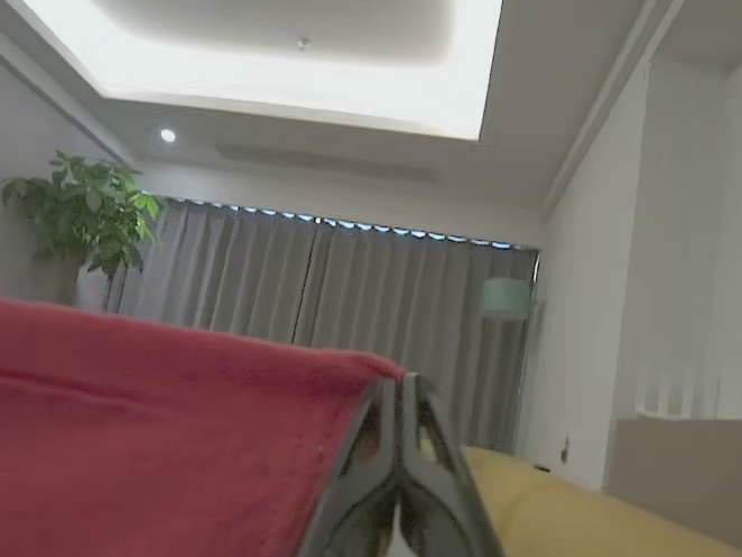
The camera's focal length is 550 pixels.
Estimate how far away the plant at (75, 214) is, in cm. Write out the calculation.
True span ~ 55.3 cm
Endpoints: (66, 254), (89, 160)
Apparent span = sqrt((89 - 66)**2 + (254 - 160)**2) = 97 px
Depth = focal length * true span / apparent span = 550 * 55.3 / 97 = 313.6 cm
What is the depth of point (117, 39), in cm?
300.1
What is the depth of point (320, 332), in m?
3.772
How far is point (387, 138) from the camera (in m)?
3.247
